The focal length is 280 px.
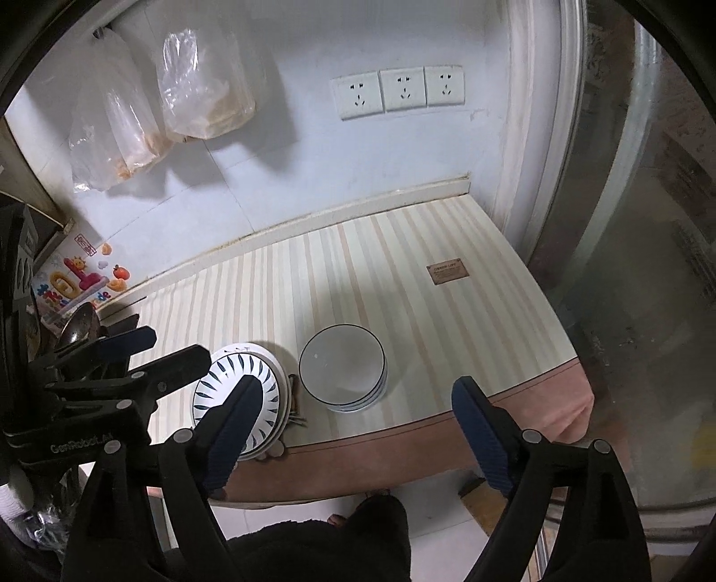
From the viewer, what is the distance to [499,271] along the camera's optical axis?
1.622 ft

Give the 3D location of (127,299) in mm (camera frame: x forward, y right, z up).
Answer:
(660, -729, 19)

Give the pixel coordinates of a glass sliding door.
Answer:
(649, 224)

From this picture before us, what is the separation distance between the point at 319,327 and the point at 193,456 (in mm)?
442

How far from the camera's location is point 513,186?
0.477 metres

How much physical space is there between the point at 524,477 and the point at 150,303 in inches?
34.72

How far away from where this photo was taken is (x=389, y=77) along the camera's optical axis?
14.59 inches

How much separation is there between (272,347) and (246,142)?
15.74 inches

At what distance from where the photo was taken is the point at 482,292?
1.569ft

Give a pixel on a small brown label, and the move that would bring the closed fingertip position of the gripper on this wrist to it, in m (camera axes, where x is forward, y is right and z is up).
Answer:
(447, 272), offset (0.386, 0.177, 0.100)

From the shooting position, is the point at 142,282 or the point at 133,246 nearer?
the point at 133,246

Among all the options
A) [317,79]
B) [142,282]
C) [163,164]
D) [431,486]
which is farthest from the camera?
[431,486]

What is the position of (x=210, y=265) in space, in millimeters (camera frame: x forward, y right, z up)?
(656, -384, 107)

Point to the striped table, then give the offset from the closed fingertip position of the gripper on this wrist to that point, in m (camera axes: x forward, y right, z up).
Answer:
[402, 277], offset (0.399, 0.090, 0.090)

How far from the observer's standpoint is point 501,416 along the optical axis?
0.080 m

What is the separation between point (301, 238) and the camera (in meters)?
0.641

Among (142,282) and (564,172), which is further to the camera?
(142,282)

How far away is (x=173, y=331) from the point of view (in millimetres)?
572

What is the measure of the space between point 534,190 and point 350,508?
125.8 cm

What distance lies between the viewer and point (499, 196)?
55.1 cm
